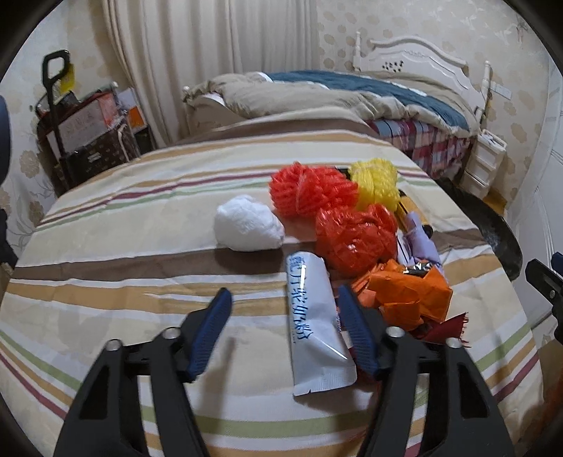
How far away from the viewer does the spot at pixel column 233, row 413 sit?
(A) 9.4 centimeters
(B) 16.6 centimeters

A

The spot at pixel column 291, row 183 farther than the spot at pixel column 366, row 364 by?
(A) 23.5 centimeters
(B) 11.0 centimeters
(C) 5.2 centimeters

B

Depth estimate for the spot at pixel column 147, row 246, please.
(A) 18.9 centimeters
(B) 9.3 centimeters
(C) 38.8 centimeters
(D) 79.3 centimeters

A

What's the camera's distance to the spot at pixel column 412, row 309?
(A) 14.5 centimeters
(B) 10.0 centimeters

B

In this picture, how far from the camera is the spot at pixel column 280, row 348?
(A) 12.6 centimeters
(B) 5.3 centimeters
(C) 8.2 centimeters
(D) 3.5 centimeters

A

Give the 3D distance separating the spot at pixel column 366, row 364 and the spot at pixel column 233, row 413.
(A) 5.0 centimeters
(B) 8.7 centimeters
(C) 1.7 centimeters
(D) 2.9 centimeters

B

